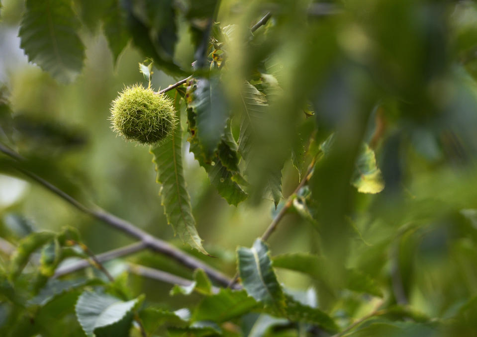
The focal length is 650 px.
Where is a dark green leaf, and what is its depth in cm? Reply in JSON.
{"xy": [175, 189], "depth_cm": 55.3}
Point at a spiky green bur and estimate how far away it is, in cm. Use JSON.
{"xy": [143, 115], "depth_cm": 54.5}
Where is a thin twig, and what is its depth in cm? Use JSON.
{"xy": [282, 211], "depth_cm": 64.0}
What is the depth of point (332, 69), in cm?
35.4
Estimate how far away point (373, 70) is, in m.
0.353
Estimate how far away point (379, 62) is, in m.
0.355
